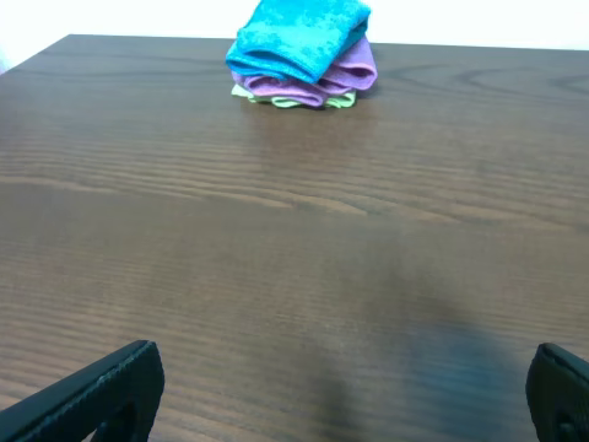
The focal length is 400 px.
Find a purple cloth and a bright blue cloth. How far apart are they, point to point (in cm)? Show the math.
Purple cloth: at (351, 74), depth ≈ 42.6 cm
Bright blue cloth: at (298, 32), depth ≈ 39.0 cm
Gap across the image ≈ 6.0 cm
Depth gap = 42.6 - 39.0 = 3.6 cm
Total distance = sqrt(gap across the image^2 + depth gap^2) = sqrt(6.0^2 + 3.6^2) = 7.0 cm
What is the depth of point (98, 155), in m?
0.391
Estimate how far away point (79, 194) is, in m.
0.350
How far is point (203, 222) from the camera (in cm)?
32.1
